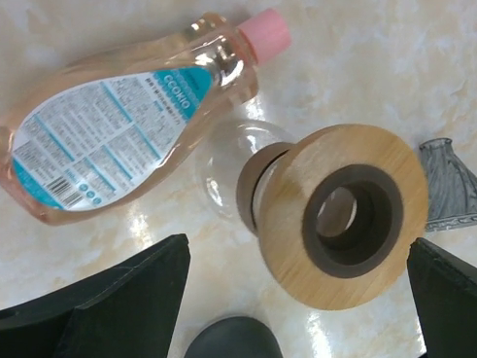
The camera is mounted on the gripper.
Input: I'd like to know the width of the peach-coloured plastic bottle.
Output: 7.9 centimeters
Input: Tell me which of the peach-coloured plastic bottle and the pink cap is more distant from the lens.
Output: the pink cap
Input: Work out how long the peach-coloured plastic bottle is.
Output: 20.1 centimeters
